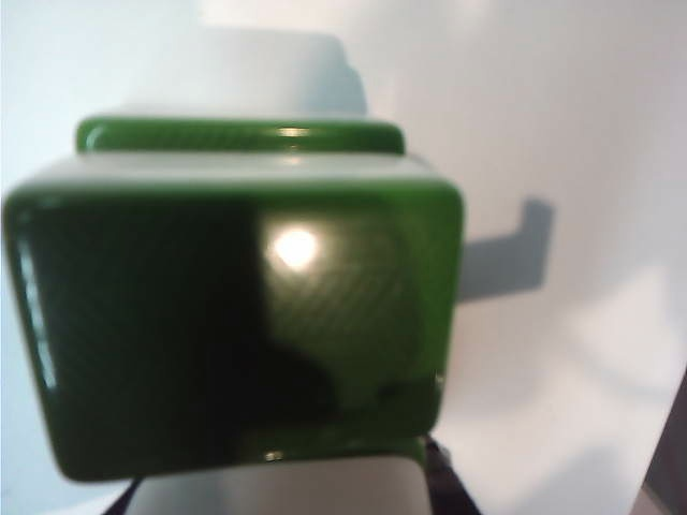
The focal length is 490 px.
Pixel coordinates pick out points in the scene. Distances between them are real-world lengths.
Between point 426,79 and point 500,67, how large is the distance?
0.57 inches

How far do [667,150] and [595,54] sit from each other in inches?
1.15

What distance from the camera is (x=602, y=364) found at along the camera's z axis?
124 mm

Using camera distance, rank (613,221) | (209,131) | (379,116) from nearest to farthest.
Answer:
(209,131), (379,116), (613,221)

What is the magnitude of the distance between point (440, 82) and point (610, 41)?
35 millimetres

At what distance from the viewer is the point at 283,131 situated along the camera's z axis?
0.222ft

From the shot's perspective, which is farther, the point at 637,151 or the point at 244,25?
the point at 637,151

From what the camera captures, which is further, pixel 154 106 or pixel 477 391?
pixel 477 391

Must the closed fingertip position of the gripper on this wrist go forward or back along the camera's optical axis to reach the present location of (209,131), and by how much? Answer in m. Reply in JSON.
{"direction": "back", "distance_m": 0.030}

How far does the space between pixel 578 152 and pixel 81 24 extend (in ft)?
0.299

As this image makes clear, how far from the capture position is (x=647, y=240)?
0.370 feet

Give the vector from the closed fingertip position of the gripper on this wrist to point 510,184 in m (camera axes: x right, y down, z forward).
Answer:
(0.041, -0.053, 0.004)

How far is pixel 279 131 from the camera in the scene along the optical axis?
67mm

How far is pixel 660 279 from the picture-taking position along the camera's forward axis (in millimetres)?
118

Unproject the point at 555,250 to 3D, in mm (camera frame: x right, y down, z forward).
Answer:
(45, -2, 107)

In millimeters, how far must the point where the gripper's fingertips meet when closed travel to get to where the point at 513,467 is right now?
65

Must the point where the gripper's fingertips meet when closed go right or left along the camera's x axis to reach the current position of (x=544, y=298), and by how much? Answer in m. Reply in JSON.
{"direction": "right", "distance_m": 0.053}

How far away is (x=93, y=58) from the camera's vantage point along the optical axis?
0.074m

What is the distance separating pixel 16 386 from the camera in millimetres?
90

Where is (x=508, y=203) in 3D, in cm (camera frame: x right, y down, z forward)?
(3.2, -1.1, 10.0)

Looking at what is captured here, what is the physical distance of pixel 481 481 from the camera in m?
0.129

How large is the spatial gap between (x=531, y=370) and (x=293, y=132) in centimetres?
8.6

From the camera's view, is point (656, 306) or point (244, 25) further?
point (656, 306)

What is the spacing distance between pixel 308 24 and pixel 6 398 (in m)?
0.086

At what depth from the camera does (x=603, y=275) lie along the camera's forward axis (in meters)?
0.113

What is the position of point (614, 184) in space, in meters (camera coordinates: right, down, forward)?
(0.056, -0.016, 0.105)

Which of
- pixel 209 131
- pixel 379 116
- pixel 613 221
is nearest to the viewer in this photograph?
pixel 209 131
